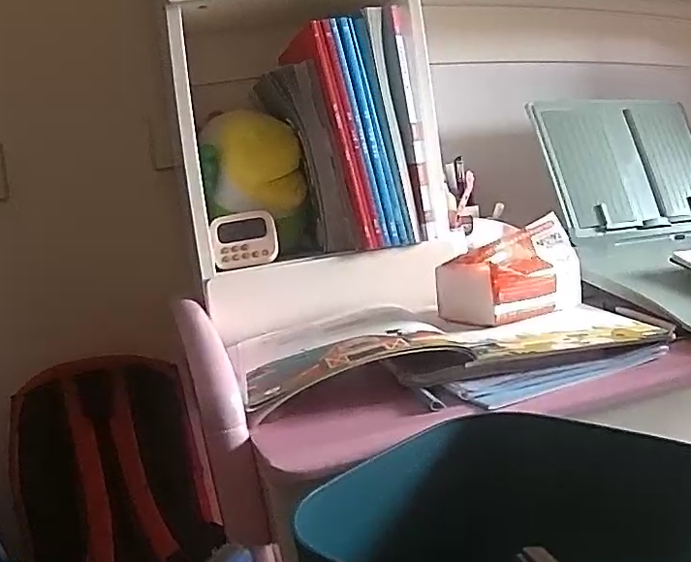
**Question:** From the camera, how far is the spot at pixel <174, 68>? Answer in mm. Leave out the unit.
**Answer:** 804

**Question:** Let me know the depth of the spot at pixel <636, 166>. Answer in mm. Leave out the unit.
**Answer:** 1051

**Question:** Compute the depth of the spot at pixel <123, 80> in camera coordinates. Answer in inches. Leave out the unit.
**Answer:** 39.0

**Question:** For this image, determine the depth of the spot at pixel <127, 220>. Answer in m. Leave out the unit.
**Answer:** 1.006

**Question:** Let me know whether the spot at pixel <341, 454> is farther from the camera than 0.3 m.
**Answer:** yes

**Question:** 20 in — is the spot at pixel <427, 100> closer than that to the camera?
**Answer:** no

